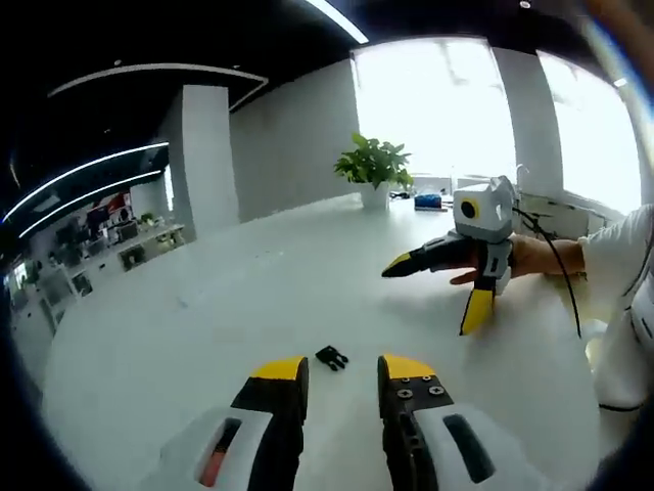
Input: What depth does the camera see pixel (208,211) at?
[A] 4.1 feet
[B] 2.9 feet
[C] 5.9 feet
[D] 8.3 feet
Output: D
Input: Range to pixel (228,196)?
[A] 9.1 feet
[B] 18.6 feet
[C] 2.2 feet
[D] 4.4 feet
Output: A
Input: Pixel (223,131): how much farther than pixel (447,131)?
[A] 1.4 feet
[B] 2.1 feet
Output: B
Input: Estimate the distance between the camera and pixel (306,201).
[A] 33.3 feet
[B] 17.8 feet
[C] 9.6 feet
[D] 62.1 feet
Output: C
Input: So is pixel (268,230) further from the camera than 2 feet, would you say?
[A] Yes
[B] No
Output: A
Input: Give the 3D distance separating pixel (447,131) and pixel (223,131).
[A] 20.1 feet
[B] 9.4 feet
[C] 13.8 feet
Output: B
Input: camera to pixel (168,196) distance pls
[A] 4.4 feet
[B] 12.4 feet
[C] 8.8 feet
[D] 6.2 feet
Output: B
